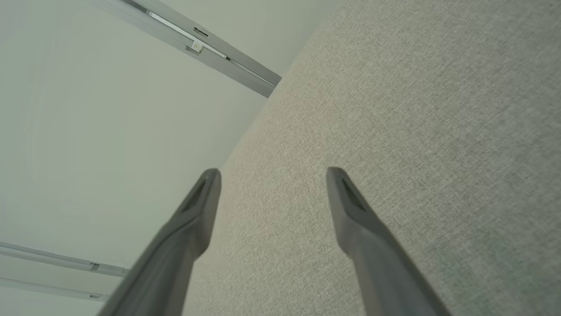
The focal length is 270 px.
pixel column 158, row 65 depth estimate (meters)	0.601
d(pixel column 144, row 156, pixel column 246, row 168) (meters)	0.508
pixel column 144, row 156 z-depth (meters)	0.726
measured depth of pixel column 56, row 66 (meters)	0.555
